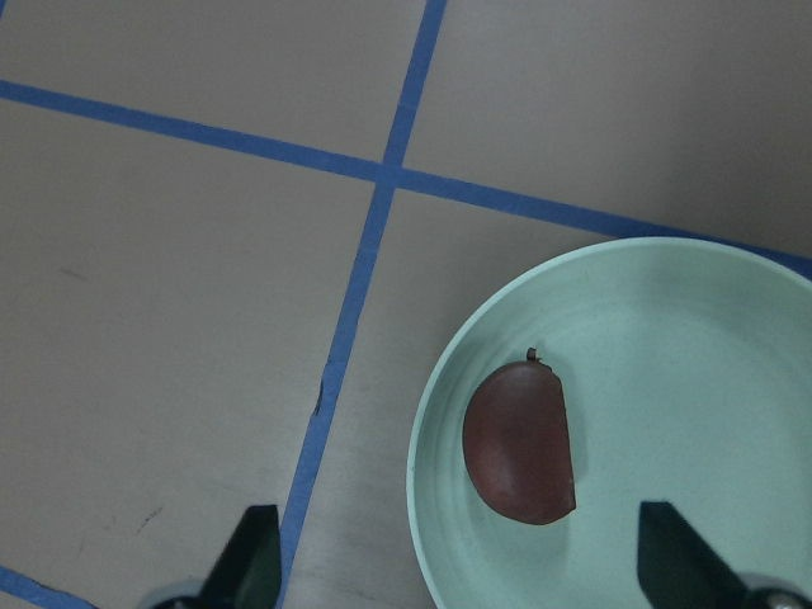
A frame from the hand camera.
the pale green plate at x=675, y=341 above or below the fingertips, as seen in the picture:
above
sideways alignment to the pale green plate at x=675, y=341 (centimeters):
right 10
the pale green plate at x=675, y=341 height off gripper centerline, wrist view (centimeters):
up 3
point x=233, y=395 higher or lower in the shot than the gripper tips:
higher
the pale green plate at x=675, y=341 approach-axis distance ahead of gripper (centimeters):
10
